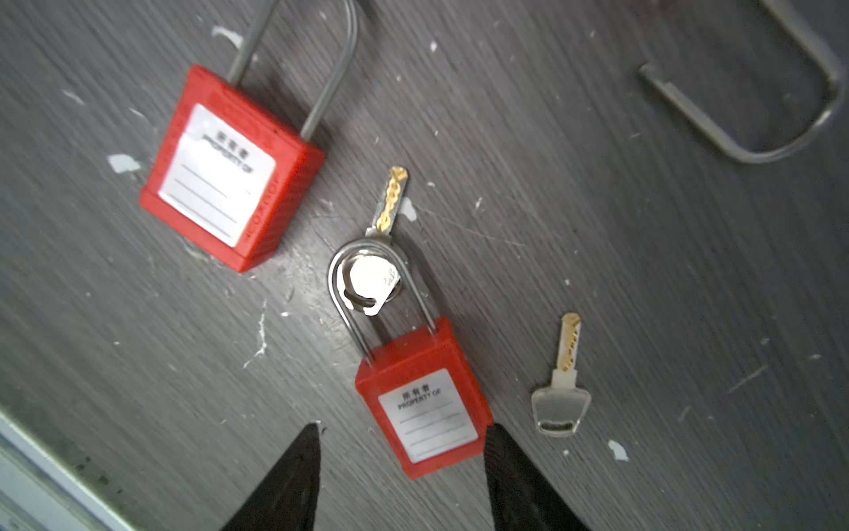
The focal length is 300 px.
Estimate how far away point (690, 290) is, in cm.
11.2
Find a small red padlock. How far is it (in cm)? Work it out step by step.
Position in the image: (417, 384)
Edge pixels: (350, 243), (453, 463)
Apparent size = √((453 - 350)² + (463 - 243)²) = 243 px
Physical size ≈ 8.7 cm
Distance from the camera = focal length × physical size / apparent size = 300 × 8.7 / 243 = 10.7 cm
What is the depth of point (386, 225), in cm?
11.0
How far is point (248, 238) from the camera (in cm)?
9.5
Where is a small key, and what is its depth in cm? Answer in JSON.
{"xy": [558, 402], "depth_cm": 12.4}
